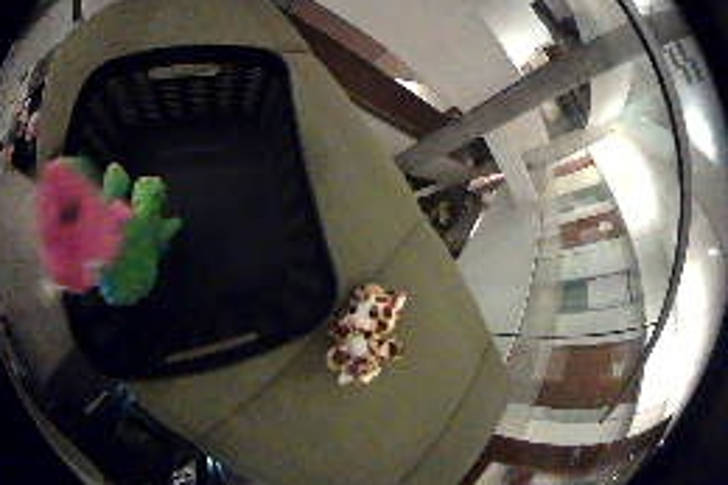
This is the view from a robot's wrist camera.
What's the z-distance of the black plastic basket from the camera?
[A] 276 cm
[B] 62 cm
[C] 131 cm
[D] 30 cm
D
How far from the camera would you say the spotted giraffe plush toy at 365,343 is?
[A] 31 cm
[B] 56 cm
A
